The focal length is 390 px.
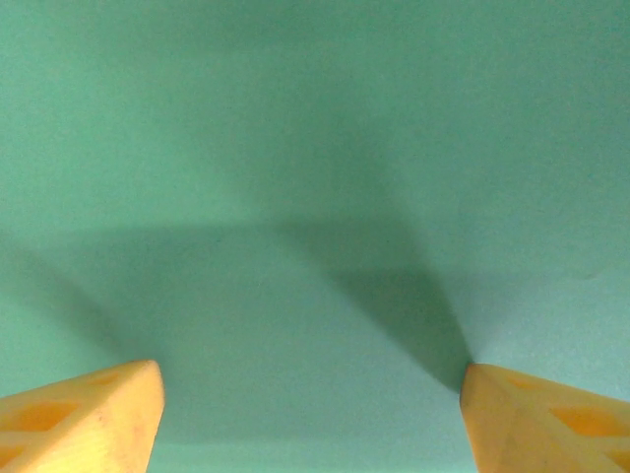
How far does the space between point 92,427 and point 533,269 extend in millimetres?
89

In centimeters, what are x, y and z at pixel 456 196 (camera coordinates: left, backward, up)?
(-2.8, -7.4, 0.8)

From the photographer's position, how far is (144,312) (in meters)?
0.090

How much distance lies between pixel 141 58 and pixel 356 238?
0.167 ft

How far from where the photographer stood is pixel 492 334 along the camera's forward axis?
0.087 m

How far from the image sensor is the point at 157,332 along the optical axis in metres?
0.092

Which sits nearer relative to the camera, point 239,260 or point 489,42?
point 489,42

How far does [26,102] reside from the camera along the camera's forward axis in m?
0.070

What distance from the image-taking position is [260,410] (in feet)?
0.334

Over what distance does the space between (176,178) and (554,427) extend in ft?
0.261

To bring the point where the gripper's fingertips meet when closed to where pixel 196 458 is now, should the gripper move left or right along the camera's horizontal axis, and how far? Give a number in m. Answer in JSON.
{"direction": "left", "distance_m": 0.034}

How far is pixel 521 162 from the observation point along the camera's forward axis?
0.070m

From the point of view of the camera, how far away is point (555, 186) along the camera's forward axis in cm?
7.2

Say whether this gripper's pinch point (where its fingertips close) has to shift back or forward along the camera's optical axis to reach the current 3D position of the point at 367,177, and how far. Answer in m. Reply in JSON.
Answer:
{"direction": "back", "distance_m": 0.021}

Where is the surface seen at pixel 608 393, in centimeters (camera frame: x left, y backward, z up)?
(-7.3, -9.3, -3.7)

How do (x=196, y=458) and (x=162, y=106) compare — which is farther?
(x=196, y=458)

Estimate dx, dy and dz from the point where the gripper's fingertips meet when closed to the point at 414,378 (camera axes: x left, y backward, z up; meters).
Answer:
(-0.025, -0.001, 0.000)

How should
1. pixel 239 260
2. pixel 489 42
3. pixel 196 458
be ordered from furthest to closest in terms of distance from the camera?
pixel 196 458
pixel 239 260
pixel 489 42

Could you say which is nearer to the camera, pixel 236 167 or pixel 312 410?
pixel 236 167

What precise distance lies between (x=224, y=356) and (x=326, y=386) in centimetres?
2.6

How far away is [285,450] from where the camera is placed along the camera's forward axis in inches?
4.27

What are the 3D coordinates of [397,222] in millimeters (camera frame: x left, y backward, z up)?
(-17, -76, 3)

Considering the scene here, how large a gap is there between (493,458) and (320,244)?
2.25 inches

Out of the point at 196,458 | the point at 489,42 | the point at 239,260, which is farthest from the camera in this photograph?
the point at 196,458

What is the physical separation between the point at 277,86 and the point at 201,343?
0.061 m

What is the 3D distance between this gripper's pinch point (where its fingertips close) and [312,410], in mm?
12

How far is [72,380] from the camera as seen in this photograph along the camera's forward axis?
0.080 m
